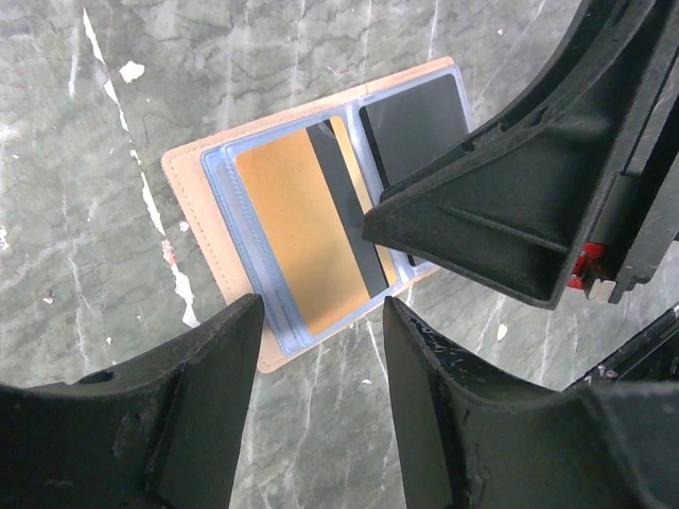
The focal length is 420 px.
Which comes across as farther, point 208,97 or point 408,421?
point 208,97

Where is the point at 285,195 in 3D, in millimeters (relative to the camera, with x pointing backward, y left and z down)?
(-182, 23, -27)

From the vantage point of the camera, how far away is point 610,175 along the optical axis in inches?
4.86

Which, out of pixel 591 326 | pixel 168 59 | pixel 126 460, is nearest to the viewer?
pixel 126 460

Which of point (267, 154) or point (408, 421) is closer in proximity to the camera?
point (408, 421)

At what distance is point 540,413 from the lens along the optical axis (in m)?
0.042

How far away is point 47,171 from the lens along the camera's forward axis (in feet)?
0.472

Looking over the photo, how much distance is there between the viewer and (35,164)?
0.466ft

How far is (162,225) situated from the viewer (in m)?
0.164

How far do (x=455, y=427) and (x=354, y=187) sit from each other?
0.142 metres

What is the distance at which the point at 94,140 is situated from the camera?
0.150 m

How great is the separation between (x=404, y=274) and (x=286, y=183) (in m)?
0.079

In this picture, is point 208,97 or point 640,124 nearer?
point 640,124

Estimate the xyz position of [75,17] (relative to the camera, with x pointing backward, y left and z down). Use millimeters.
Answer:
(-144, 92, -84)

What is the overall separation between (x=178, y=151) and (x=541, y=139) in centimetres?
13.2

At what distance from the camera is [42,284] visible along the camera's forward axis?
14.7 centimetres

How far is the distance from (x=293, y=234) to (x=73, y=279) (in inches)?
3.39

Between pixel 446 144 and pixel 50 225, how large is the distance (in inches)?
7.17

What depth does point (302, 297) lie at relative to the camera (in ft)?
0.625

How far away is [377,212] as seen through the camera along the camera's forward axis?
17.0cm

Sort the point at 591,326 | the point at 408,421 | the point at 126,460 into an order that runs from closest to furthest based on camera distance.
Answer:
the point at 126,460, the point at 408,421, the point at 591,326

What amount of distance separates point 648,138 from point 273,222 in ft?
0.440

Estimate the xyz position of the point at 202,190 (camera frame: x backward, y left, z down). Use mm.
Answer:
(-168, 55, -27)
